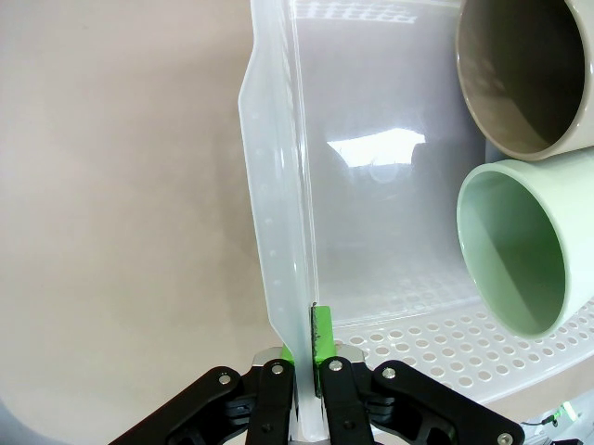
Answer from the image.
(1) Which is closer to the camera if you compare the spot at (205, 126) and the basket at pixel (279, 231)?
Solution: The basket at pixel (279, 231).
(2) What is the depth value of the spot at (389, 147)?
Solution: 18 centimetres.
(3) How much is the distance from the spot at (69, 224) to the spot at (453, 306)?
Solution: 26 centimetres.
